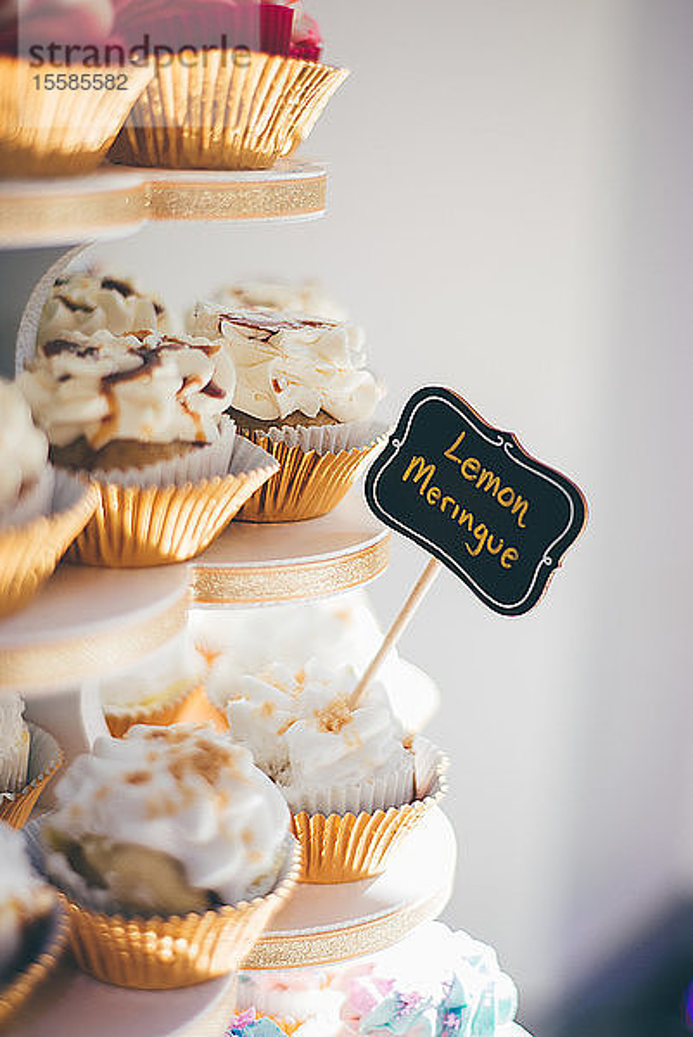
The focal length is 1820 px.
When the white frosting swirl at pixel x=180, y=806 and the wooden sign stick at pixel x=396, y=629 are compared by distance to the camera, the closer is the white frosting swirl.
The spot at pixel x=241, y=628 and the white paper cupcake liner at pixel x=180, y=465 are 0.162 meters apart.
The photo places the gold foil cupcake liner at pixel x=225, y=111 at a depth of 0.550 meters.
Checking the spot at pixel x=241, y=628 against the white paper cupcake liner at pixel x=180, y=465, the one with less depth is the white paper cupcake liner at pixel x=180, y=465.
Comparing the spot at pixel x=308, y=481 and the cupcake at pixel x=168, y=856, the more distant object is the spot at pixel x=308, y=481.
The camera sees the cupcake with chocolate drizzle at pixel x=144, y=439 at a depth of 0.526 meters.
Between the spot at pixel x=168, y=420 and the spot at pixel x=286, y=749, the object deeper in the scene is the spot at pixel x=286, y=749.
